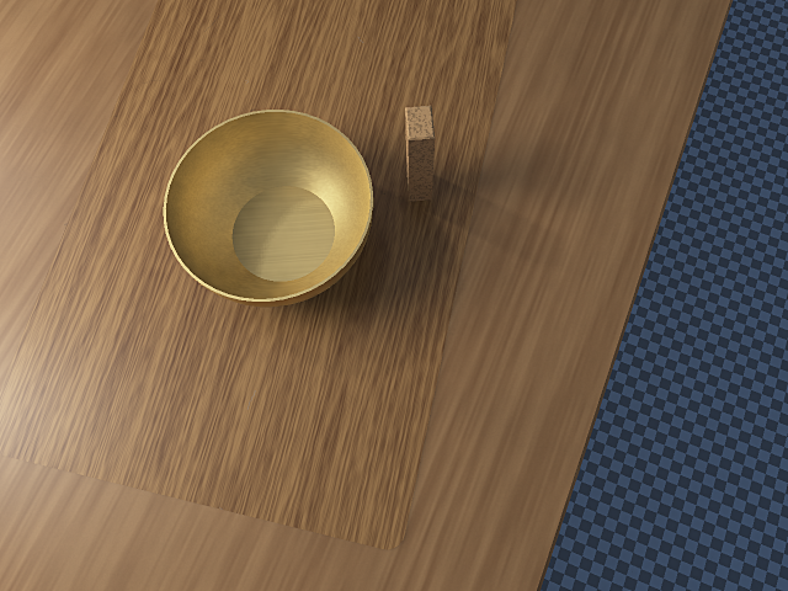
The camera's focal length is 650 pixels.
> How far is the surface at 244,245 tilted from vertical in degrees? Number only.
90
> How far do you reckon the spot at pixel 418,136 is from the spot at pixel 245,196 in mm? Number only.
120
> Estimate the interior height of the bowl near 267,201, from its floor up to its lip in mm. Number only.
42
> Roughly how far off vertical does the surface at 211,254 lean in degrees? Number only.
43
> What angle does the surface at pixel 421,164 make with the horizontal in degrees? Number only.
90
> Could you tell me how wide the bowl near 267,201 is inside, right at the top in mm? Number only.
106
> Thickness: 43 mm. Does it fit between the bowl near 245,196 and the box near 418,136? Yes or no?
no
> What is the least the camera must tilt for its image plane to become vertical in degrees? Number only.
72
